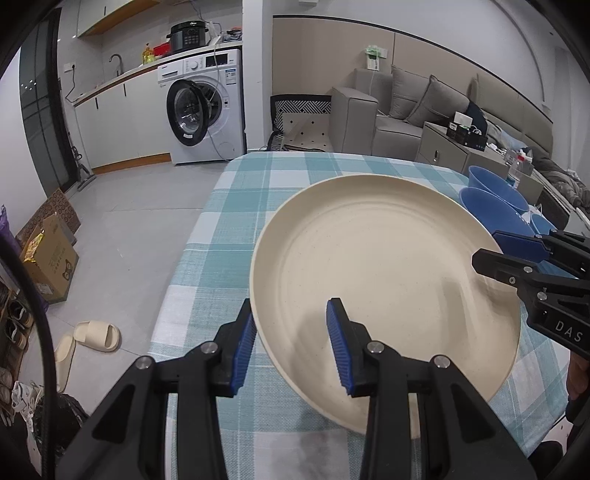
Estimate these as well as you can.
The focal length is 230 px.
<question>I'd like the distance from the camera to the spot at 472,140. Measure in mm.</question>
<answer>643 millimeters</answer>
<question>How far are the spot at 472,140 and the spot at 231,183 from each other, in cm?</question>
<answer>94.6 centimeters</answer>
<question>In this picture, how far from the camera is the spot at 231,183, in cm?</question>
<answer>41.9 centimeters</answer>
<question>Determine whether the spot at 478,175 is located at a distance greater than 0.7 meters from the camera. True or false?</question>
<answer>false</answer>
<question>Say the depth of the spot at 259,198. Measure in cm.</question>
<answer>37.9 centimeters</answer>
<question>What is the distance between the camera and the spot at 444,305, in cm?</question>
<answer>13.2 centimeters</answer>
